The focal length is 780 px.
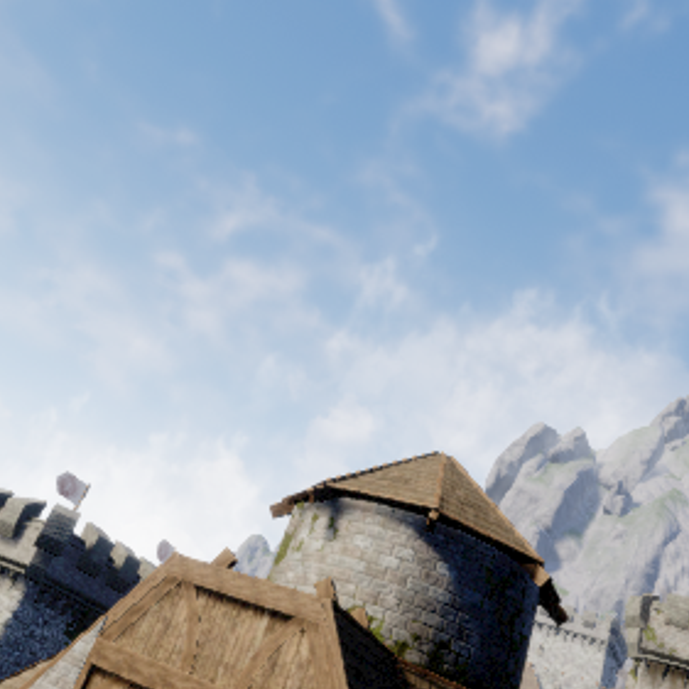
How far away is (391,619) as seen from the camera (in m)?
14.8

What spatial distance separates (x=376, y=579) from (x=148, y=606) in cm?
451

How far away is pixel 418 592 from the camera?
49.5 feet

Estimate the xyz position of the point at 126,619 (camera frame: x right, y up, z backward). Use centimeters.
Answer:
(-361, -456, -1281)

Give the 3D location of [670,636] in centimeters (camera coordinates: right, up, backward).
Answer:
(1990, -1826, -5061)

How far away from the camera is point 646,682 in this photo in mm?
50214

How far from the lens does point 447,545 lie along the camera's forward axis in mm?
15534

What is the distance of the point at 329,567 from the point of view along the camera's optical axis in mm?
15722

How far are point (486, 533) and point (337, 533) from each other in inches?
116

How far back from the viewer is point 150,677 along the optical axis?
12.0 m

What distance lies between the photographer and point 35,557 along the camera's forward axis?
120 feet

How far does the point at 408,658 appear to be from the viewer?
1455cm

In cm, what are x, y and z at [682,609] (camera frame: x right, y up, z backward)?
(2073, -1665, -5075)

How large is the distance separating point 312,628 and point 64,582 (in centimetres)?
3034

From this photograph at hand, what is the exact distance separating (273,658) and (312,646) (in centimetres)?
65

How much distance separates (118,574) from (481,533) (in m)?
30.0

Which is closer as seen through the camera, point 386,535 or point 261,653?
point 261,653

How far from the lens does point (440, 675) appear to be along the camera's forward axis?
574 inches

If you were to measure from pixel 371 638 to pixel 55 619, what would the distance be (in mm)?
30475
